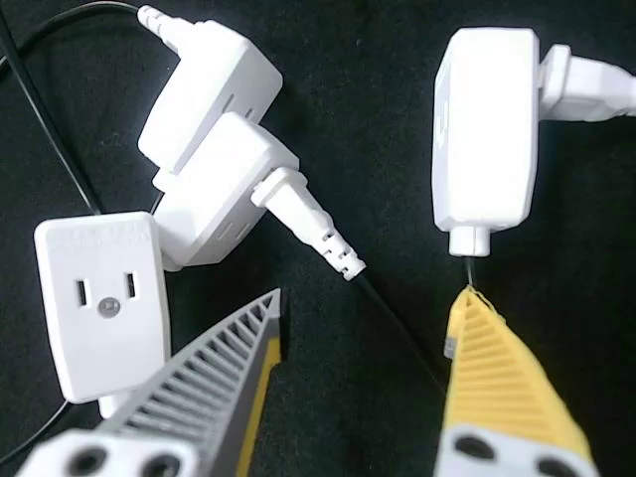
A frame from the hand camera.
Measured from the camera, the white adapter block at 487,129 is 10.6 cm away.
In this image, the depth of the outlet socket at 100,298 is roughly 12.0 cm.
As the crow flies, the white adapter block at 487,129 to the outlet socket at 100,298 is 10.6 cm.
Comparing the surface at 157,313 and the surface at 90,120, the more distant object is the surface at 90,120.
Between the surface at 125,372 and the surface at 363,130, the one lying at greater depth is the surface at 363,130.
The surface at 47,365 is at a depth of 18.2 cm.
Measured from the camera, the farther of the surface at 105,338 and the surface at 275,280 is the surface at 275,280.
